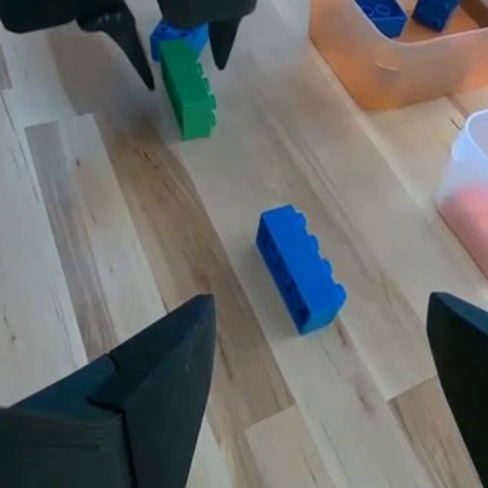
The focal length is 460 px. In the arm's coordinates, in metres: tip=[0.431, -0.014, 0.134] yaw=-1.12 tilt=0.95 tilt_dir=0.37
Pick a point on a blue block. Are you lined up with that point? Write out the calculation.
Blue block: at (313, 296)
Going straight down, the gripper lands at: (274, 428)
Gap right in the image ≈ 0.017 m
Gap up in the image ≈ 0.057 m
Image right, in the arm's axes = (cos(yaw), sin(yaw)) = (cos(-1.12), sin(-1.12)) = (0.436, -0.900)
Image up, in the arm's axes = (-sin(yaw), cos(yaw)) = (0.900, 0.436)
Move = gap right * image right + gap up * image up = 0.017 * (0.436, -0.900) + 0.057 * (0.900, 0.436) = (0.059, 0.010) m
Goal = tip + move = (0.431, -0.014) + (0.059, 0.010) = (0.490, -0.004) m
Distance to move = sqrt(0.059^2 + 0.010^2) = 0.060 m
Lined up (within 0.02 m)? 0.060 >= 0.02, so no
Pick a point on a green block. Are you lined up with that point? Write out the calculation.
Green block: at (194, 103)
Going straight down, the gripper lands at: (274, 428)
Gap right in the image ≈ -0.057 m
Gap up in the image ≈ 0.185 m
Image right, in the arm's axes = (cos(yaw), sin(yaw)) = (cos(-1.12), sin(-1.12)) = (0.436, -0.900)
Image up, in the arm's axes = (-sin(yaw), cos(yaw)) = (0.900, 0.436)
Move = gap right * image right + gap up * image up = -0.057 * (0.436, -0.900) + 0.185 * (0.900, 0.436) = (0.142, 0.132) m
Goal = tip + move = (0.431, -0.014) + (0.142, 0.132) = (0.573, 0.118) m
Distance to move = sqrt(0.142^2 + 0.132^2) = 0.194 m
Lined up (within 0.02 m)? 0.194 >= 0.02, so no
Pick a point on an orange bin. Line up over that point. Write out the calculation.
Orange bin: at (396, 73)
Going straight down, the gripper lands at: (274, 428)
Gap right in the image ≈ 0.077 m
Gap up in the image ≈ 0.224 m
Image right, in the arm's axes = (cos(yaw), sin(yaw)) = (cos(-1.12), sin(-1.12)) = (0.436, -0.900)
Image up, in the arm's axes = (-sin(yaw), cos(yaw)) = (0.900, 0.436)
Move = gap right * image right + gap up * image up = 0.077 * (0.436, -0.900) + 0.224 * (0.900, 0.436) = (0.235, 0.028) m
Goal = tip + move = (0.431, -0.014) + (0.235, 0.028) = (0.666, 0.014) m
Distance to move = sqrt(0.235^2 + 0.028^2) = 0.237 m
Lined up to begin with (within 0.02 m)? 0.237 >= 0.02, so no
